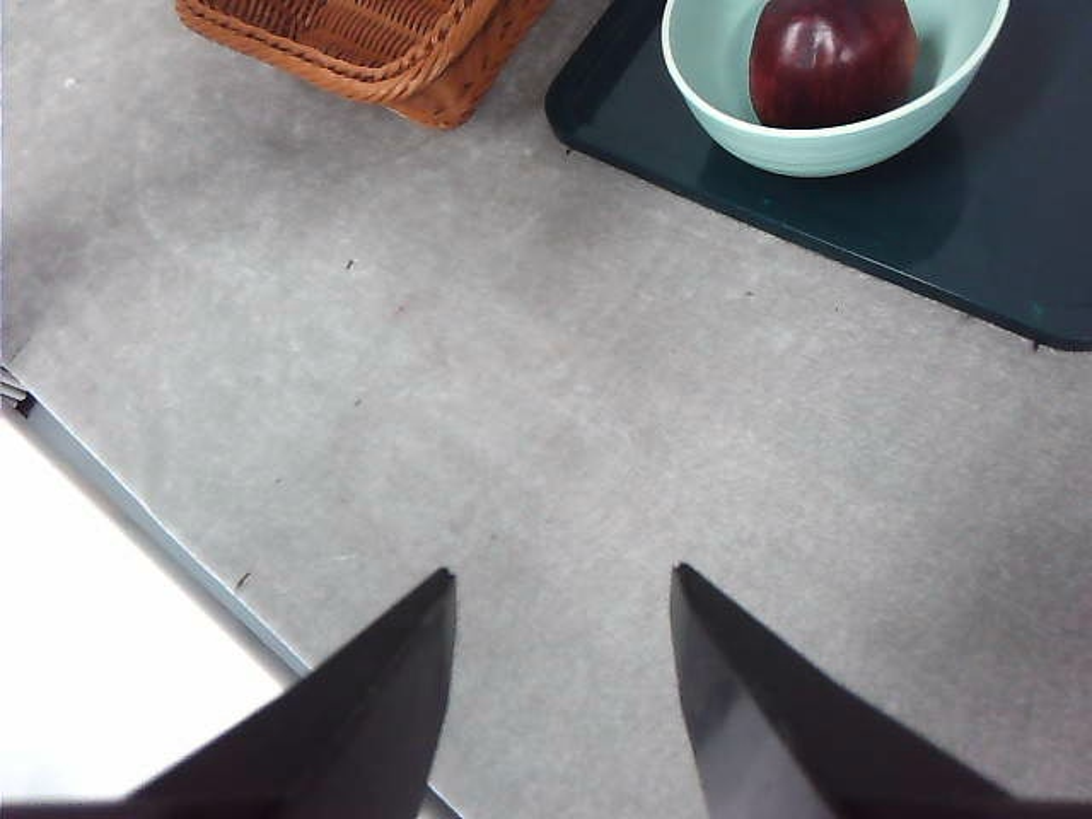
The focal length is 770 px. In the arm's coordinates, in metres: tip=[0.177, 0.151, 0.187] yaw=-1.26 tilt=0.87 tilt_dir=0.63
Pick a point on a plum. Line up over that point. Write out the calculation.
Plum: pixel (831, 55)
Where the gripper would land: (725, 690)
Offset right in the picture ≈ 0.065 m
Offset up in the picture ≈ 0.205 m
Picture right, in the arm's axes = (cos(yaw), sin(yaw)) = (cos(-1.26), sin(-1.26)) = (0.306, -0.952)
Picture up, in the arm's axes = (-sin(yaw), cos(yaw)) = (0.952, 0.306)
Move = offset right × picture right + offset up × picture up = 0.065 × (0.306, -0.952) + 0.205 × (0.952, 0.306) = (0.215, 0.001) m
Goal = tip + move = (0.177, 0.151) + (0.215, 0.001) = (0.392, 0.152) m
Distance to move = √(0.215² + 0.001²) = 0.215 m
Lined up before the move (within 0.02 m)? 0.215 ≥ 0.02, so no
